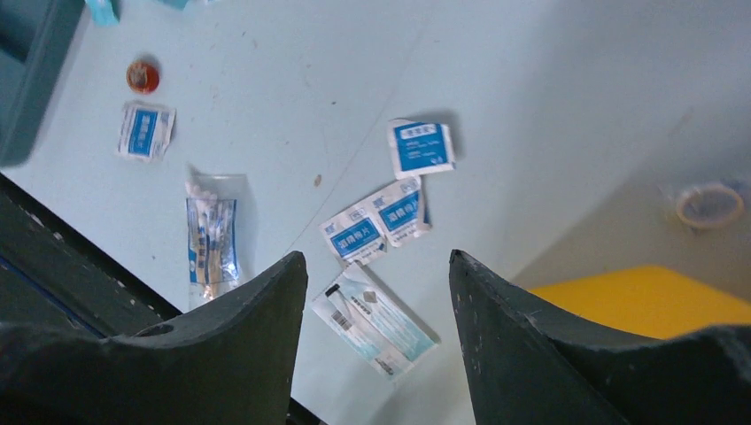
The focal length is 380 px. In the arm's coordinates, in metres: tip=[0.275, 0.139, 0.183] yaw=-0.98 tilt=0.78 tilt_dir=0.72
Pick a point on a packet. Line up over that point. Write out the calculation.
Packet: at (150, 119)
Where the gripper would land: (403, 212)
Offset right in the image ~ -0.221 m
Offset up in the image ~ 0.080 m
Image right, in the arm's axes = (cos(yaw), sin(yaw)) = (cos(-0.98), sin(-0.98)) = (0.557, -0.830)
Image up, in the arm's axes = (-sin(yaw), cos(yaw)) = (0.830, 0.557)
Move = offset right * image right + offset up * image up = -0.221 * (0.557, -0.830) + 0.080 * (0.830, 0.557) = (-0.057, 0.228) m
New position = tip + move = (0.275, 0.139) + (-0.057, 0.228) = (0.218, 0.367) m
Length of the move = sqrt((-0.057)**2 + 0.228**2) = 0.235 m
Lined up before moving (within 0.02 m)? 0.235 >= 0.02, so no
